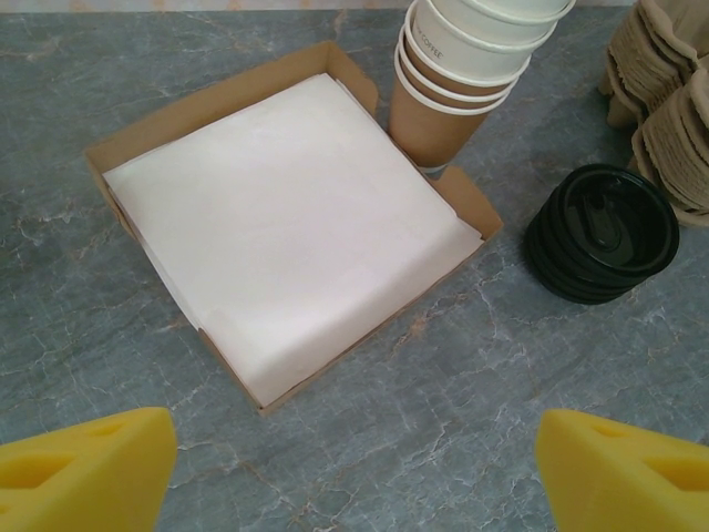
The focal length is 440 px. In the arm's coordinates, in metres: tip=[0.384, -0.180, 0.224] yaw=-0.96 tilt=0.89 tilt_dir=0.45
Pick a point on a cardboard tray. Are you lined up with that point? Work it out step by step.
Cardboard tray: pixel (199, 102)
Going straight down, the gripper lands at: (297, 450)
Offset right in the image ≈ -0.085 m
Offset up in the image ≈ 0.234 m
Image right, in the arm's axes = (cos(yaw), sin(yaw)) = (cos(-0.96), sin(-0.96)) = (0.574, -0.819)
Image up, in the arm's axes = (-sin(yaw), cos(yaw)) = (0.819, 0.574)
Move = offset right * image right + offset up * image up = -0.085 * (0.574, -0.819) + 0.234 * (0.819, 0.574) = (0.143, 0.204) m
New position = tip + move = (0.384, -0.180) + (0.143, 0.204) = (0.527, 0.024) m
Distance to move = sqrt(0.143^2 + 0.204^2) = 0.249 m
Lined up (within 0.02 m)? 0.249 >= 0.02, so no
